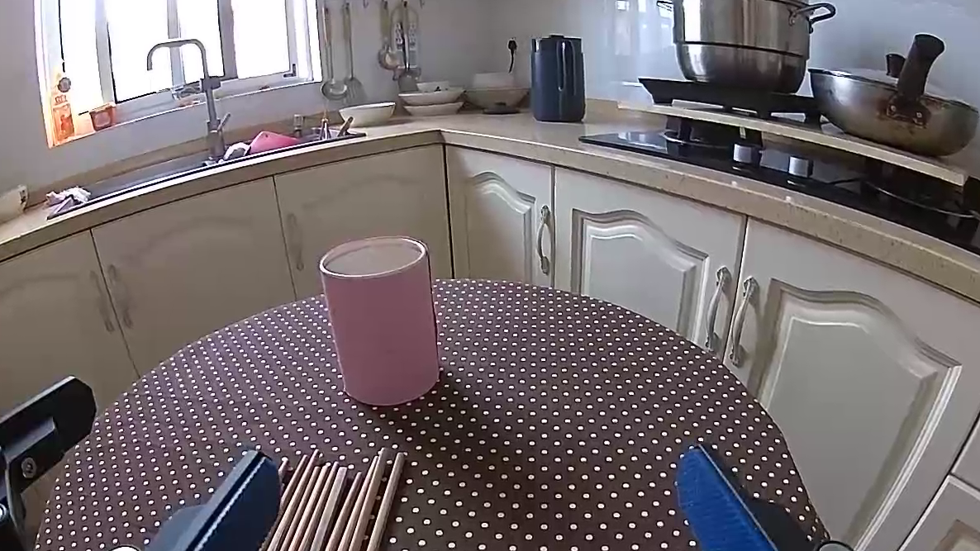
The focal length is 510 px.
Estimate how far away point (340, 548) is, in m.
0.267
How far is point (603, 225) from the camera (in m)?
0.886
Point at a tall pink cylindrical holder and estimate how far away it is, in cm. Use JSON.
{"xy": [377, 283], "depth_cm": 35.0}
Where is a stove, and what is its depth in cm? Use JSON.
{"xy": [896, 194], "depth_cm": 59.9}
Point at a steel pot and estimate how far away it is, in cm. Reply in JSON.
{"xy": [868, 104], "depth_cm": 53.9}
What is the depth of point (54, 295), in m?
0.821
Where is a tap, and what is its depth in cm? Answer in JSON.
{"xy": [216, 123], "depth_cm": 128.1}
